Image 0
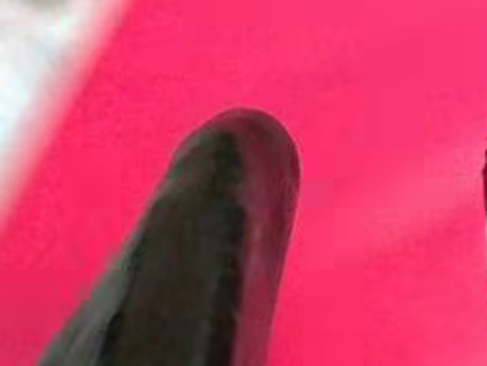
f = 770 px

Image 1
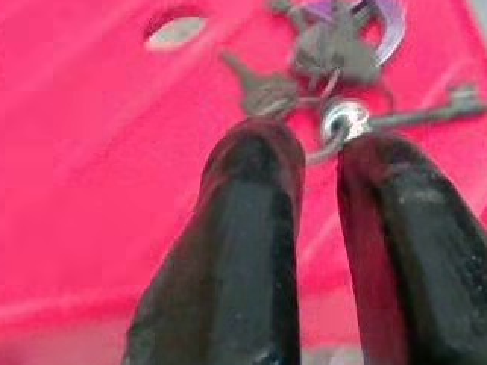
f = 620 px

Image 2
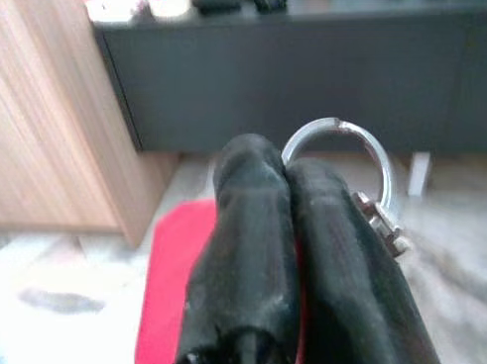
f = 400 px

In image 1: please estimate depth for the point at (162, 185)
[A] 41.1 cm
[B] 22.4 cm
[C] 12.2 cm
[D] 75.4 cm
B

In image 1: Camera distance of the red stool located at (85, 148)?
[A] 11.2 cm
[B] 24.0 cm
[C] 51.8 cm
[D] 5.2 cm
B

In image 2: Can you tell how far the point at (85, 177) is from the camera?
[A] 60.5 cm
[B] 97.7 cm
B

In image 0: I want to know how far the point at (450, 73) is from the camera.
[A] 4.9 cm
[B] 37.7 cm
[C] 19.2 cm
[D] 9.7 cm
C

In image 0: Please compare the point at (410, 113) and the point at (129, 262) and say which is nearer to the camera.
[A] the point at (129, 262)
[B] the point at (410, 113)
A

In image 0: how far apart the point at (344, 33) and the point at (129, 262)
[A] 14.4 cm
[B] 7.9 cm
A

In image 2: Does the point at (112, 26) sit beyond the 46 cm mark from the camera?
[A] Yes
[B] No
A

